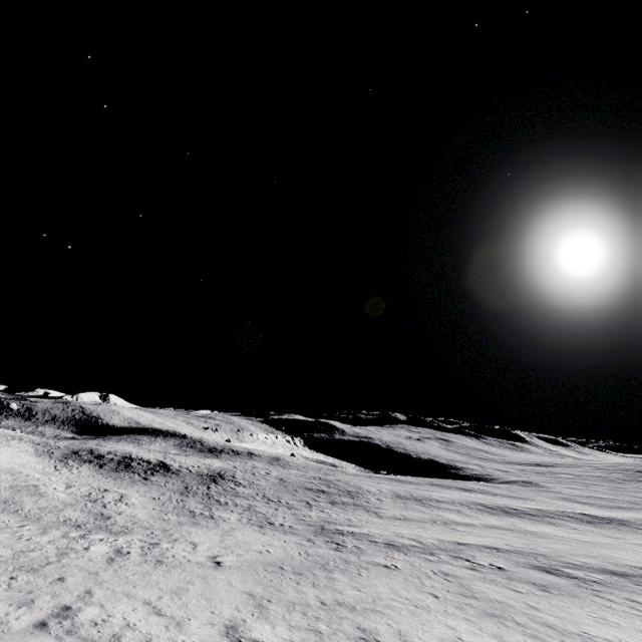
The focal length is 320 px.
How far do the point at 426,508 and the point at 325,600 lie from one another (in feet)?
119

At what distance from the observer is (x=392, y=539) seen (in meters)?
23.0

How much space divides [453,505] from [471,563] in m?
32.3

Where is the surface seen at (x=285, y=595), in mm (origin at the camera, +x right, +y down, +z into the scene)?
(-1269, 9775, 11438)

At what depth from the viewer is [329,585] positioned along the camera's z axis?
12.8 metres

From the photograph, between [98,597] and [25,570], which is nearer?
[98,597]

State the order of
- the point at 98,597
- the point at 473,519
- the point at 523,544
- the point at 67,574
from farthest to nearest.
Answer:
the point at 473,519
the point at 523,544
the point at 67,574
the point at 98,597

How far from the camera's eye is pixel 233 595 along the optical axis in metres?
11.1

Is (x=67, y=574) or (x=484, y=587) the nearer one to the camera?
(x=67, y=574)

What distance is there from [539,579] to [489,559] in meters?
3.73

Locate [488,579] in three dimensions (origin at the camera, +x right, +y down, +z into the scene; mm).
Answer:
(7666, 11857, 14734)

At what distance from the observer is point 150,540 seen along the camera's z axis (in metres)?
19.3

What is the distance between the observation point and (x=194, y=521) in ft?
85.6

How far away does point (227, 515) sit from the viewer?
2906 cm

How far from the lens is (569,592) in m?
13.7

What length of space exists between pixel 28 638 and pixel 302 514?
27717 mm

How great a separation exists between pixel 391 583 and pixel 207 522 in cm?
1829

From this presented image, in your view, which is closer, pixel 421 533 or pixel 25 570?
pixel 25 570

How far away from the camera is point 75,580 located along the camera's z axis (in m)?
11.3

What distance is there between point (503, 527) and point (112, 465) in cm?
5033

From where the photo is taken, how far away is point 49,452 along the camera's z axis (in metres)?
46.9

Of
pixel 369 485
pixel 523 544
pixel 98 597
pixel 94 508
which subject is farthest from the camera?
pixel 369 485

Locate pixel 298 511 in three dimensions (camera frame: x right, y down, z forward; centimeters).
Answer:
(-232, 1956, 3303)
